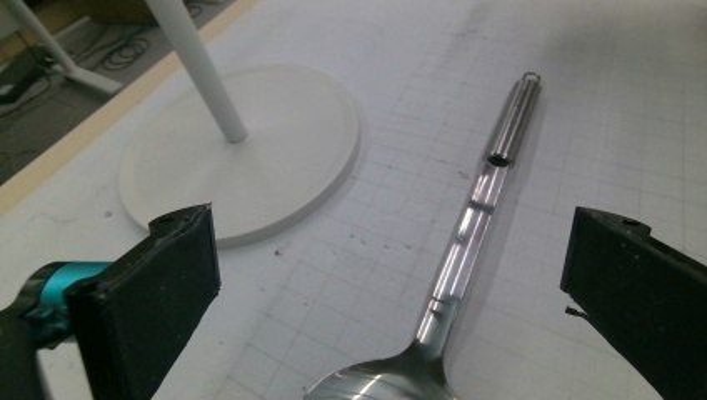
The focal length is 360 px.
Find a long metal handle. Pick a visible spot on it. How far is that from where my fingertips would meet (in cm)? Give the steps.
Where the fingertips would meet: at (384, 223), depth: about 11.4 cm
Long metal handle: at (472, 225), depth: about 24.3 cm
Forward = object depth - fingertip depth = 24.3 - 11.4 = 12.9 cm
Right of the fingertips: about 7.0 cm
Down from the fingertips: about 1.0 cm
Total distance = sqrt(forward^2 + right^2 + down^2) = sqrt(12.9^2 + 7.0^2 + 1.0^2) = 14.7 cm
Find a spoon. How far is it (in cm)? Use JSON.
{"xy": [401, 377], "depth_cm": 19.0}
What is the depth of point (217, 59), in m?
0.41
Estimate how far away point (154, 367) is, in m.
0.06
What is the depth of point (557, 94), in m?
0.31
